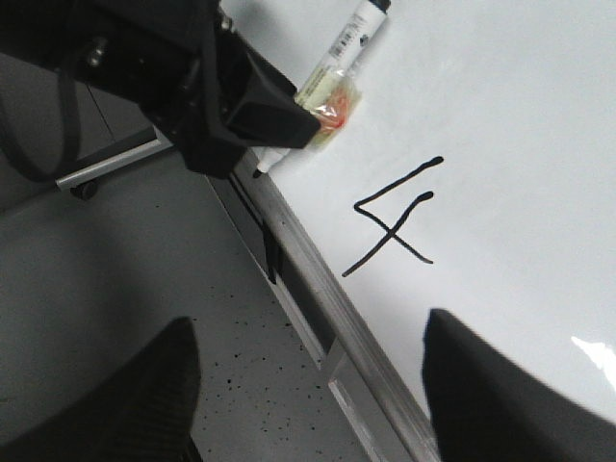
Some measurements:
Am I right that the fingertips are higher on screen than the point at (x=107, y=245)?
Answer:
no
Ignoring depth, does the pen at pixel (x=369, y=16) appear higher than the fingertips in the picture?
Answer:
yes
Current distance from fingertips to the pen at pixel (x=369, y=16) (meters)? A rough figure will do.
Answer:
0.20
